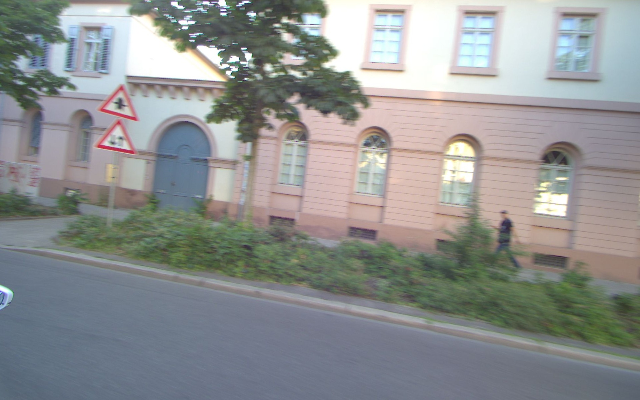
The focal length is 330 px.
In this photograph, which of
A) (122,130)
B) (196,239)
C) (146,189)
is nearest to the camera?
(196,239)

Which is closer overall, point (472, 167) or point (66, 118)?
point (472, 167)

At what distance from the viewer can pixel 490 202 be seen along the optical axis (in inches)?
439

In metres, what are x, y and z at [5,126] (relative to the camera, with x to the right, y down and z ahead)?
(-14.58, -3.67, 15.17)

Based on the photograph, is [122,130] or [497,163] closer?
[122,130]

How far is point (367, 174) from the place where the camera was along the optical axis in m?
12.5

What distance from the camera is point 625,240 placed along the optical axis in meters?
10.4

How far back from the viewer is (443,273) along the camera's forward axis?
7.47 meters

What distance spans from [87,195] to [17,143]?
23.2ft

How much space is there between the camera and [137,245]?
23.6 ft

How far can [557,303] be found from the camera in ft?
18.6

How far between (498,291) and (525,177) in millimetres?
7038

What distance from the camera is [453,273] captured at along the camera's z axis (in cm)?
776

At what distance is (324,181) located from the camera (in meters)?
12.3

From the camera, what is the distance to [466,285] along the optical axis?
6.13m

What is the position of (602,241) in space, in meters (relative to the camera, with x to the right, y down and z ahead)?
(8.96, 1.00, 10.49)

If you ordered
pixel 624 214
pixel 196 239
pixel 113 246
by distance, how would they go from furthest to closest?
pixel 624 214
pixel 113 246
pixel 196 239

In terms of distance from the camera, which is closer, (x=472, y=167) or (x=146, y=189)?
(x=472, y=167)

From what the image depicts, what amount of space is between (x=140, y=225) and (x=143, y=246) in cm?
153

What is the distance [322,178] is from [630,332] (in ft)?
29.6

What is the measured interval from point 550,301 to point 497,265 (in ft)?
6.68

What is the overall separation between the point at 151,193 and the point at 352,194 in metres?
8.77

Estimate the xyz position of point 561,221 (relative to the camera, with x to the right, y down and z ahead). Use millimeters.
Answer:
(7945, 403, 10873)
